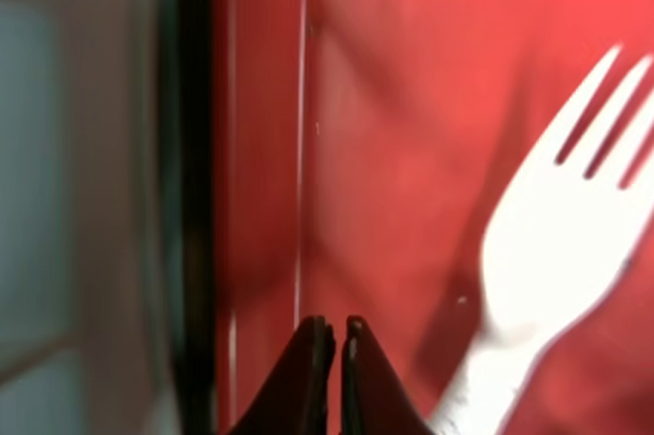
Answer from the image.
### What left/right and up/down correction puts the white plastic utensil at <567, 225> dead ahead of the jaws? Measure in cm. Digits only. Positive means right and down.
(4.7, -1.8)

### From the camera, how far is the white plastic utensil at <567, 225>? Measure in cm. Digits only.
9.9

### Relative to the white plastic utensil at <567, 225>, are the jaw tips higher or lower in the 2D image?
lower

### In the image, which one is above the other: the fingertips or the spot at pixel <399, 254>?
the spot at pixel <399, 254>

